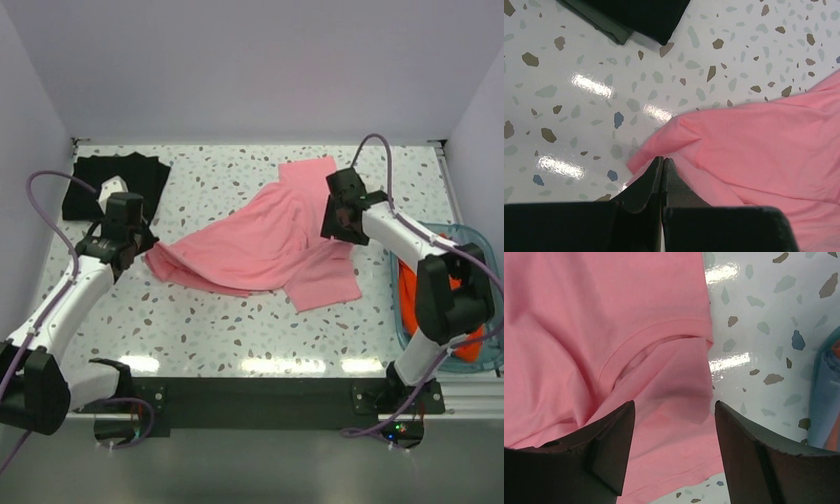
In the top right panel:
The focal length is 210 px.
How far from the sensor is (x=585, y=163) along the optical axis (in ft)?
0.851

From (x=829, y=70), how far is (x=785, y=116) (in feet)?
0.404

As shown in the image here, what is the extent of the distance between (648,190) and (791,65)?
34.7cm

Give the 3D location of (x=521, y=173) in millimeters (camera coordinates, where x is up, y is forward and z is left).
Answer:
(-55, 242, 183)

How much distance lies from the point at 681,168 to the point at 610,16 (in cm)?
21.6

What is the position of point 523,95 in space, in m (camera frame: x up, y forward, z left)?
(0.038, 0.240, 0.180)

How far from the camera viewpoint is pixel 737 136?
314 millimetres

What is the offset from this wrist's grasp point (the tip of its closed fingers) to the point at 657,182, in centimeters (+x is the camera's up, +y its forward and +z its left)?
(-0.1, -5.2, 0.0)

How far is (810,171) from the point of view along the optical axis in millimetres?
351

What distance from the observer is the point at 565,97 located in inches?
9.91

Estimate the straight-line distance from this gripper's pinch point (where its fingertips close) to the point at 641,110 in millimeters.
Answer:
141

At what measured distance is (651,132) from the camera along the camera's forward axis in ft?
0.918

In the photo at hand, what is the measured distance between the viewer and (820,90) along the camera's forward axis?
0.352 metres

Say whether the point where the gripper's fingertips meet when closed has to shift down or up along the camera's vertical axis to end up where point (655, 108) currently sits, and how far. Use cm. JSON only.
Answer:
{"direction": "up", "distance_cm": 5.0}

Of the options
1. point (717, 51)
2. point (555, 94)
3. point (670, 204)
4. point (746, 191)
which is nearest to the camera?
point (670, 204)

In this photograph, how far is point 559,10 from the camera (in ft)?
0.812

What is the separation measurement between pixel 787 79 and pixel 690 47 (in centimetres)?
17.2

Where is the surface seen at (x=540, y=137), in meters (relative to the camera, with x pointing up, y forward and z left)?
(-0.012, 0.245, 0.164)

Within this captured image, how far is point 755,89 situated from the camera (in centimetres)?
31.9

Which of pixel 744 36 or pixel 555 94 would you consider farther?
pixel 744 36

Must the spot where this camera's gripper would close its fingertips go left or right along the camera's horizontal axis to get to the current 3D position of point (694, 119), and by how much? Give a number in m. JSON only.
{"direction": "right", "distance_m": 0.035}

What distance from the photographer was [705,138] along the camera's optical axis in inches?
11.85

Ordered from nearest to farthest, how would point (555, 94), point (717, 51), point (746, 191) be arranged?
point (555, 94)
point (717, 51)
point (746, 191)

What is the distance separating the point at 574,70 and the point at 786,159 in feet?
1.132

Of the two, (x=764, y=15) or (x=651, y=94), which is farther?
(x=764, y=15)

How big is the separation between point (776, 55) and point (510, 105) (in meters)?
0.379

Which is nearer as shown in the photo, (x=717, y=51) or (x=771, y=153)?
(x=717, y=51)
